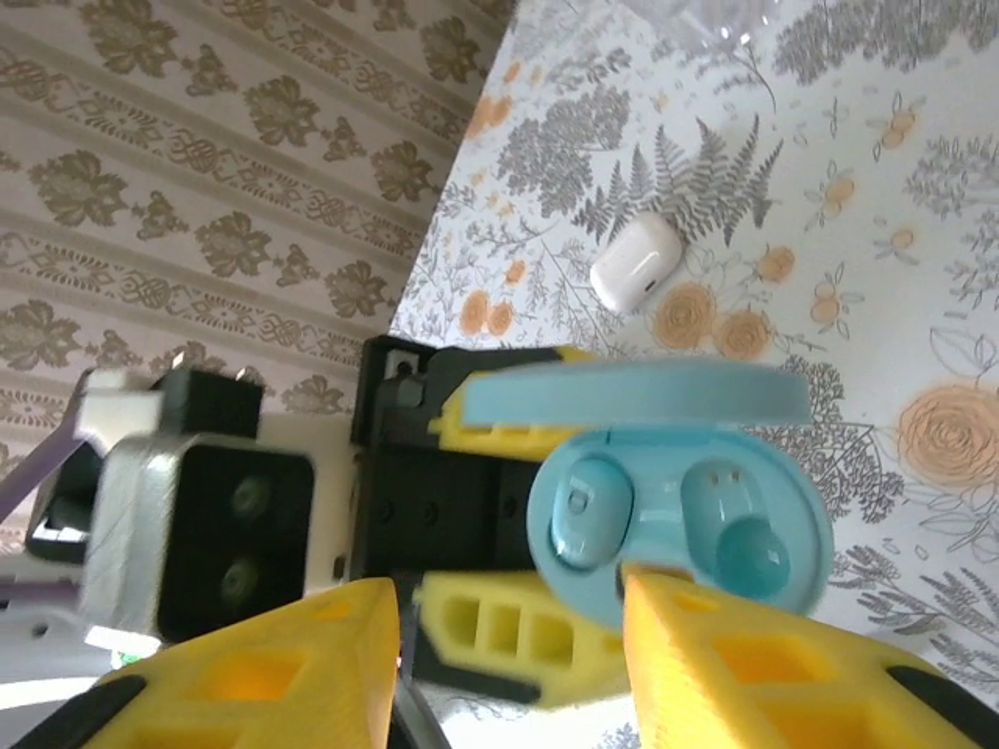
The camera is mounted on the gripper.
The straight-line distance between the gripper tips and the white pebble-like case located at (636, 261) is 29.5 cm.
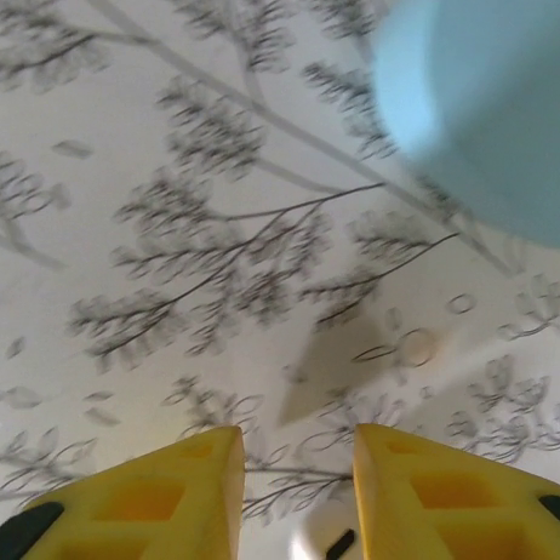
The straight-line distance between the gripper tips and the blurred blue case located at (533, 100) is 7.3 cm.
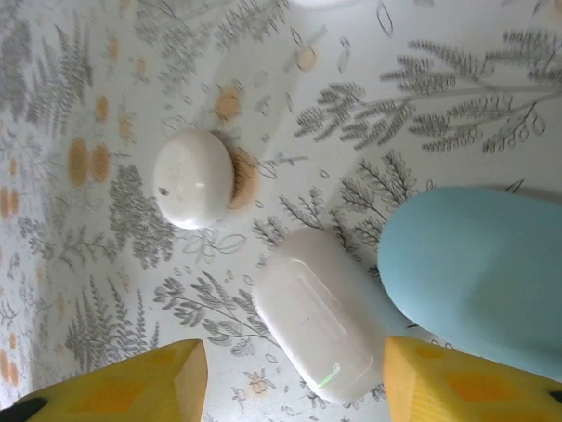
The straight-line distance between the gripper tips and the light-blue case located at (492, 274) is 5.3 cm.
